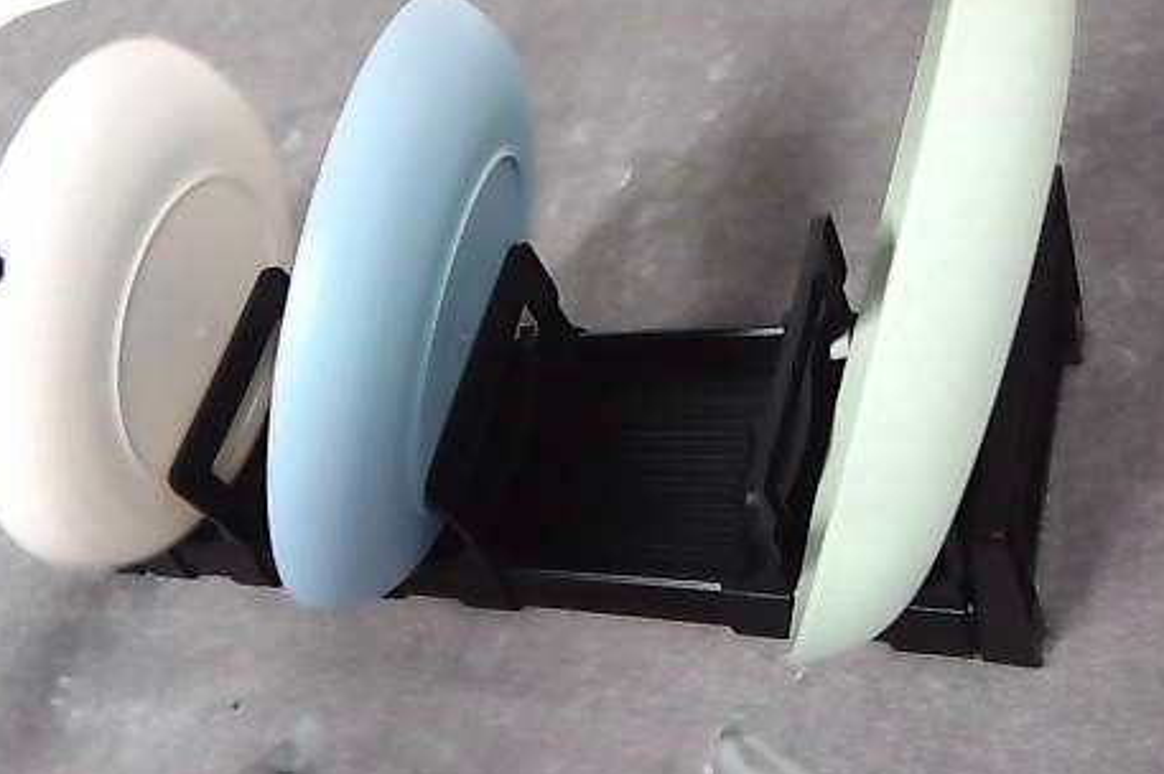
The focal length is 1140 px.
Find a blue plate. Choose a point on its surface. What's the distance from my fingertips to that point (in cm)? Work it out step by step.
Where the fingertips would meet: pixel (518, 763), depth ≈ 13.4 cm
Blue plate: pixel (416, 215), depth ≈ 29.7 cm
Ahead = object depth − fingertip depth = 29.7 − 13.4 = 16.3 cm
Right of the fingertips ≈ -2.7 cm
Down from the fingertips ≈ -11.0 cm
Total distance = √(ahead² + right² + down²) = √(16.3² + (-2.7)² + (-11.0)²) = 19.8 cm
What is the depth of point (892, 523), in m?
0.24
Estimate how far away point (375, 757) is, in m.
0.43
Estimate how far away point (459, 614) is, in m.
0.44
